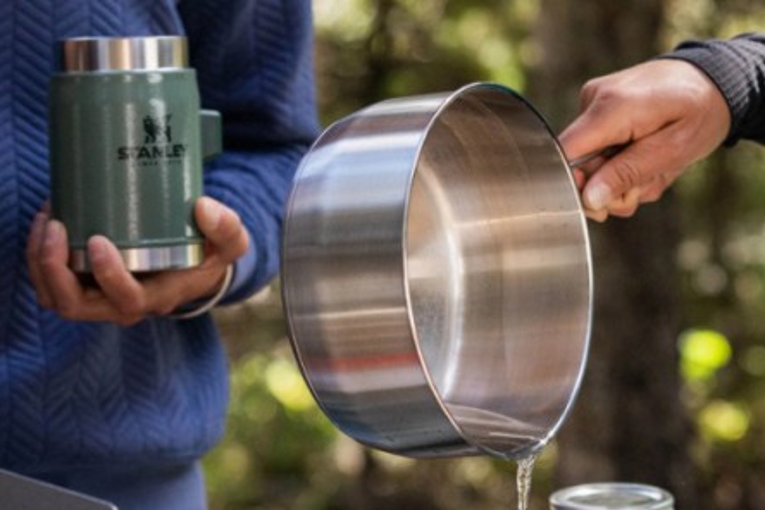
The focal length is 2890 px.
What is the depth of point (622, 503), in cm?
165.7
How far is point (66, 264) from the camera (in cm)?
164.1
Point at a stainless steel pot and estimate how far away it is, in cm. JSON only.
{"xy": [440, 274], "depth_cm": 162.2}
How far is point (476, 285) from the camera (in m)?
1.64
